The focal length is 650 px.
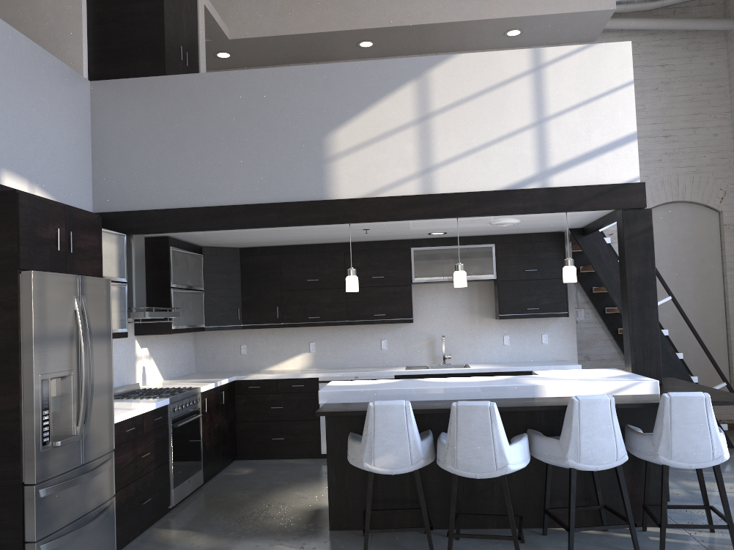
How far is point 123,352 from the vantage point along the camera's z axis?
577 cm

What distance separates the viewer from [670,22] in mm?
7460

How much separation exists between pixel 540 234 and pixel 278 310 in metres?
2.96

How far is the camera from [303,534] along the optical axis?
14.3 feet

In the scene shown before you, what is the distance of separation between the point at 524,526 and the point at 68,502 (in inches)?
112

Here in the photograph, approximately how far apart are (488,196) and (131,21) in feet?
10.8

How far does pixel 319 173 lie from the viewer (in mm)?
5183

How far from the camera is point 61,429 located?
3599 millimetres

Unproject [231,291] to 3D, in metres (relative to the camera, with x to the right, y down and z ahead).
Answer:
(-1.49, 0.19, 7.13)

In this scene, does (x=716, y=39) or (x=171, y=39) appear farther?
(x=716, y=39)

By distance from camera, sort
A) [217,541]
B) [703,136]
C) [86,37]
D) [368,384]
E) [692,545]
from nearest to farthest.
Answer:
[692,545]
[217,541]
[368,384]
[86,37]
[703,136]

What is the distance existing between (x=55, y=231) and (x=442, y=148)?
286 centimetres

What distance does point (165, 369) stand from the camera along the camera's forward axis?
6.70m

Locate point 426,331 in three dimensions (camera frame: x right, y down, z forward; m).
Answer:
(0.68, 0.64, 7.34)

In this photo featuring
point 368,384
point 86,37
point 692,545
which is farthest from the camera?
point 86,37

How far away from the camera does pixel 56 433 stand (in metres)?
3.60

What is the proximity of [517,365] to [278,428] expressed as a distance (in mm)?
2566

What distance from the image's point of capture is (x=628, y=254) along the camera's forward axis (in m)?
4.93

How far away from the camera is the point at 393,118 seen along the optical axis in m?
5.16

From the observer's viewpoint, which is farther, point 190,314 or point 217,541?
point 190,314

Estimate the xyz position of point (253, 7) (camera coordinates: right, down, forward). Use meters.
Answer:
(-1.26, -2.98, 7.29)

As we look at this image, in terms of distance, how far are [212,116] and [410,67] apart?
1.65 metres

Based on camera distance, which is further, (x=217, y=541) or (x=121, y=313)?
(x=121, y=313)
